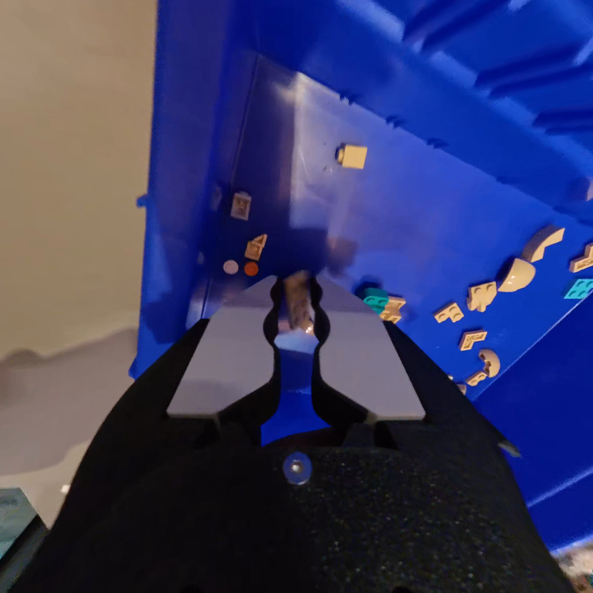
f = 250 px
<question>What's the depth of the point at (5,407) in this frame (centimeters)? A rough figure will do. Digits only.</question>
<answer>17</answer>
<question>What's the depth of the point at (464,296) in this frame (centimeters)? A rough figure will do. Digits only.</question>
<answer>17</answer>
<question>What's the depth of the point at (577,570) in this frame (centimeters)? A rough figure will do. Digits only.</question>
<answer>132</answer>
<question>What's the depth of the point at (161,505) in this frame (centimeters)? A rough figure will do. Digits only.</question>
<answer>4</answer>
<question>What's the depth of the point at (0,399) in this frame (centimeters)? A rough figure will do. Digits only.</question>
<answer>17</answer>
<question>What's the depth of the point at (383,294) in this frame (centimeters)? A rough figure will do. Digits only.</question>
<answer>15</answer>
